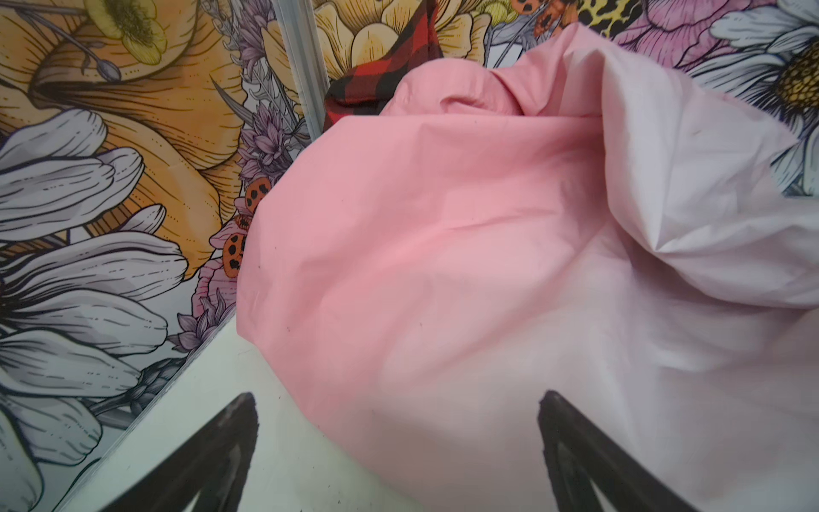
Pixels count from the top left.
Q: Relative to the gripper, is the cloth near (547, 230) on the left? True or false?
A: false
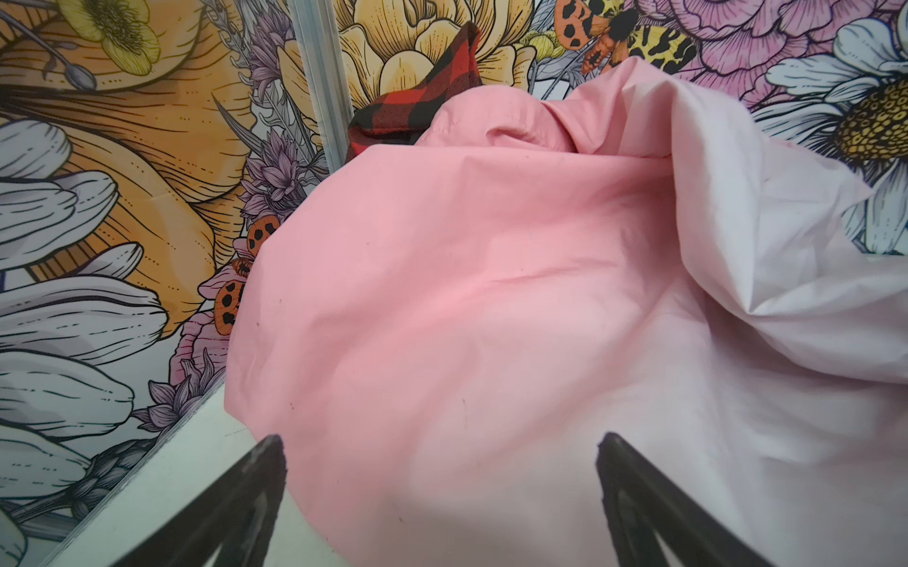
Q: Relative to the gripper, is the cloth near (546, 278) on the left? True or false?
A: false
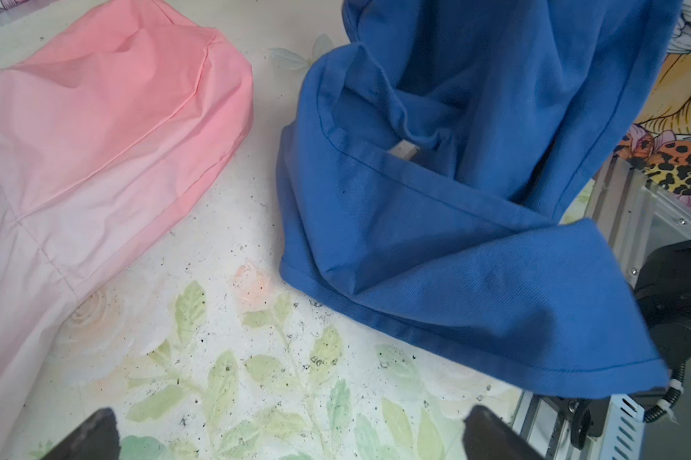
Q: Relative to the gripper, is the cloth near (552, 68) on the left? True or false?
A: false
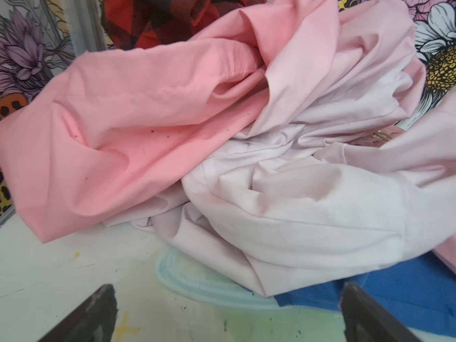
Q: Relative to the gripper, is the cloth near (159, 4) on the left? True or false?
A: true
